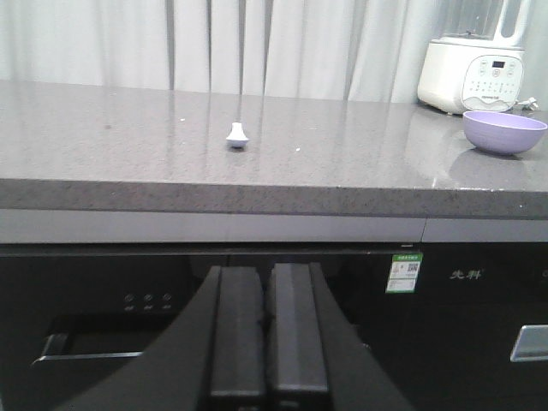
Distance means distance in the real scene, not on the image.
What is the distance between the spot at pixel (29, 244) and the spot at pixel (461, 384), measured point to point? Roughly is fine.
In the real scene, the spot at pixel (29, 244) and the spot at pixel (461, 384) are separated by 28 inches, point to point.
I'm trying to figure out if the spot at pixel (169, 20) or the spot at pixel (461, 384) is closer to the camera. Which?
Checking the spot at pixel (169, 20) against the spot at pixel (461, 384), the one with less depth is the spot at pixel (461, 384).
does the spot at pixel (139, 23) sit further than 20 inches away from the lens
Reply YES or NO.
YES
